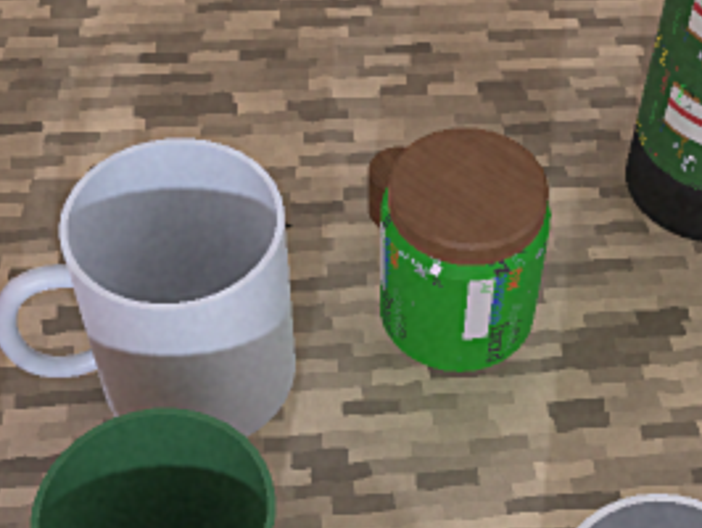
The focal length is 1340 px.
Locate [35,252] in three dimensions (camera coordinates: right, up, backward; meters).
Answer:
(-0.159, 0.006, -0.697)

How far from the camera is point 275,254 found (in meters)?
0.56

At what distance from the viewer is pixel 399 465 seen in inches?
24.40

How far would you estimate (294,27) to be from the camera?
79.7 centimetres

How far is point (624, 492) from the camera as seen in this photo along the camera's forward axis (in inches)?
24.00

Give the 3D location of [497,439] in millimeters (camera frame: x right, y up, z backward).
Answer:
(69, -83, -627)

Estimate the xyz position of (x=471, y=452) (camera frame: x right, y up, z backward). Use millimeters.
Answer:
(56, -89, -623)

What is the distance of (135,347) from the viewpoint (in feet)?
1.84

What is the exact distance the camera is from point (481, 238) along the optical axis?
1.881ft

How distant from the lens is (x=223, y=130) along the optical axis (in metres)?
0.75

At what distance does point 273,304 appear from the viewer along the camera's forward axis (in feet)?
1.89

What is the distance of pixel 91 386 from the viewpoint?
64.8cm
